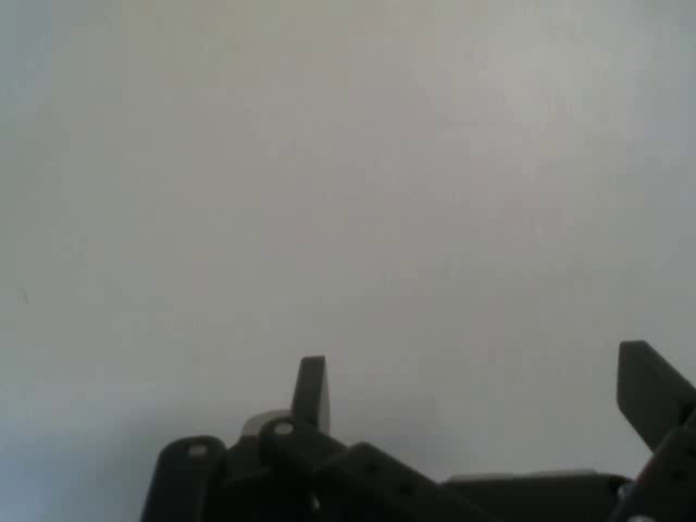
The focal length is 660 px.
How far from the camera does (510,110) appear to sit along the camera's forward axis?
12.66 inches

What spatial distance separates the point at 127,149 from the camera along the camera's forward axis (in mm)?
318

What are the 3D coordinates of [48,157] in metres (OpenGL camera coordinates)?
(-0.144, 0.049, -0.318)

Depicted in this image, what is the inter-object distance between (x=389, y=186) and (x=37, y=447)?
212 mm

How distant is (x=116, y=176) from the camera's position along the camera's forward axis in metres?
0.319

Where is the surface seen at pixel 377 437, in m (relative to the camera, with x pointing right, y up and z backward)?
(0.014, -0.087, -0.324)

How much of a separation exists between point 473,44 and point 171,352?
0.210 m

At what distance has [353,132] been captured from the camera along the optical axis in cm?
32.0

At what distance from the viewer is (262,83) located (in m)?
0.319

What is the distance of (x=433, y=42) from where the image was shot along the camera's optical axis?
0.320 metres

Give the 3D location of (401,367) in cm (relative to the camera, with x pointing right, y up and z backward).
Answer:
(2.6, -5.3, -32.3)

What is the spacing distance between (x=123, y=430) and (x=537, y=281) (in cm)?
21.5

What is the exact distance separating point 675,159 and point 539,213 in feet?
0.233

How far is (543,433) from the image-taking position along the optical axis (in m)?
0.325

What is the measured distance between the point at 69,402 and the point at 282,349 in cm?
10.5

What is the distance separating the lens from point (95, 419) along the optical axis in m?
0.321

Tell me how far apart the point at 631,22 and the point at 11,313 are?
13.01 inches

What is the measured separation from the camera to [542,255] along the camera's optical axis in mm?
323
